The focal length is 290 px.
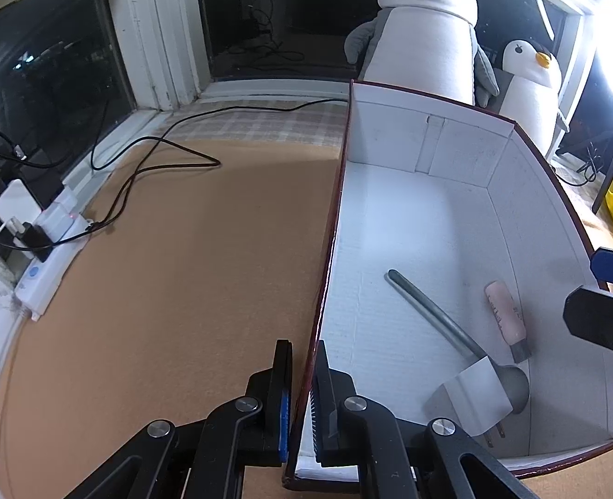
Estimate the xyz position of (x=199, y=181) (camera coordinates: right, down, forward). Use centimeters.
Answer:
(-12.2, -8.0, 30.6)

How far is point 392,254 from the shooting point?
240 mm

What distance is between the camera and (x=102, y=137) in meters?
0.36

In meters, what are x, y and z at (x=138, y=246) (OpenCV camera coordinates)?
(-0.167, -0.006, 0.249)

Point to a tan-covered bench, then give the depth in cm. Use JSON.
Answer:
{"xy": [176, 264], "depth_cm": 23.5}

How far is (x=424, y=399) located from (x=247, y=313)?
144mm

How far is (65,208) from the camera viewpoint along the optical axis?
0.23m

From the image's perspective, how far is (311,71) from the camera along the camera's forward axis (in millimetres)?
456

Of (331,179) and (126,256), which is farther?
(331,179)

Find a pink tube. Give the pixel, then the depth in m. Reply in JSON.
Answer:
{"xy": [505, 311], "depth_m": 0.188}

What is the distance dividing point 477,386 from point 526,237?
156mm

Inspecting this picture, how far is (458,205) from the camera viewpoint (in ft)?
0.93

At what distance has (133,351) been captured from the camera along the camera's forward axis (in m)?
0.18

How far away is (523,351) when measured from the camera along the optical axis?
0.17 m

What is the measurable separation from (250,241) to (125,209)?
172 millimetres

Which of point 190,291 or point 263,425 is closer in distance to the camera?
point 263,425

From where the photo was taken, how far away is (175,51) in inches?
14.86

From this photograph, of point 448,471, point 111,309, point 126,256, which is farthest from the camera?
point 126,256

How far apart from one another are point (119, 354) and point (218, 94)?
1.554 ft
